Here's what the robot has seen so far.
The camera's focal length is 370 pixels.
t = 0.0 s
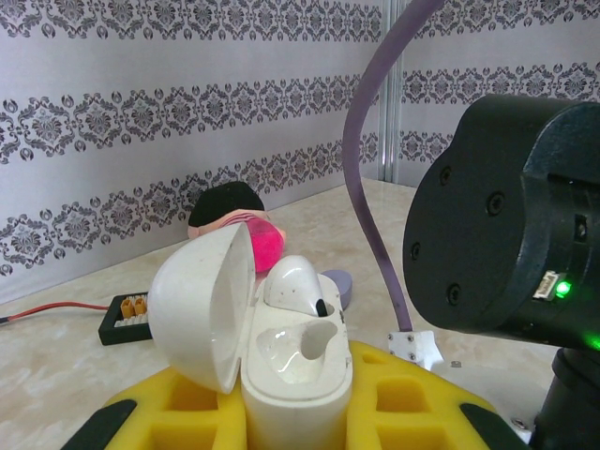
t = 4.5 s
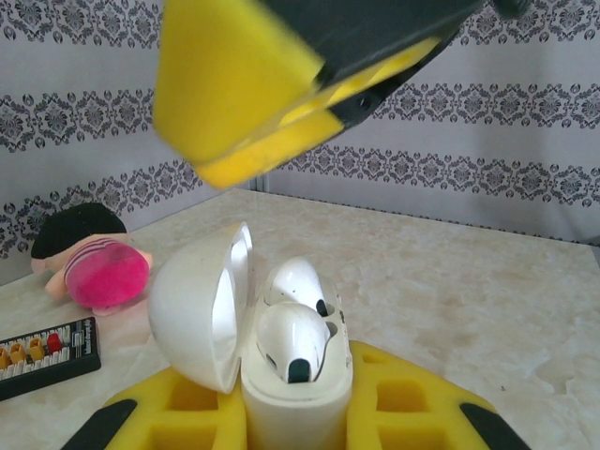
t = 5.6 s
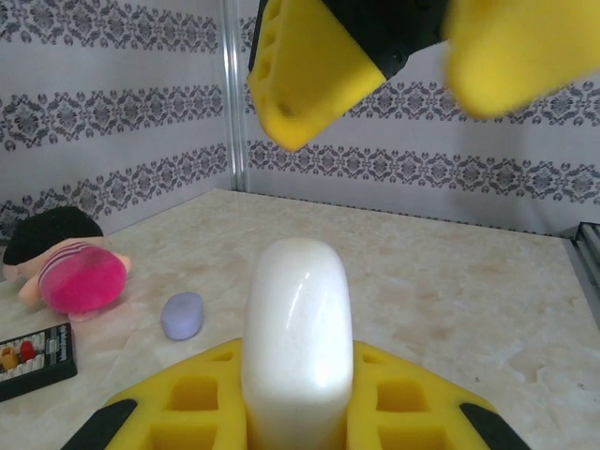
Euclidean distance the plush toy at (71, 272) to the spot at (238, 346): 40.0 cm
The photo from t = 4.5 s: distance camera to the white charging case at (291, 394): 5.8 cm
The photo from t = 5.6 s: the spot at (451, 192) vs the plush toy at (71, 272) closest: the plush toy at (71, 272)
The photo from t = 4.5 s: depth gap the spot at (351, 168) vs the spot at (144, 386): 76.7 cm
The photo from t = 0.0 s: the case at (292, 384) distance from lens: 6.1 cm
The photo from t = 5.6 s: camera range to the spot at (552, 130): 62.6 cm
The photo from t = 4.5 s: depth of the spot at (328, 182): 87.5 cm
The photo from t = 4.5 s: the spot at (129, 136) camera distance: 62.4 cm
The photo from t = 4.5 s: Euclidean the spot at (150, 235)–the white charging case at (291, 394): 63.3 cm
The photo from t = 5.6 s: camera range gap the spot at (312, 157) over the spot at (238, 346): 76.8 cm
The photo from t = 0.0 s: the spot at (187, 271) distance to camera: 6.7 cm
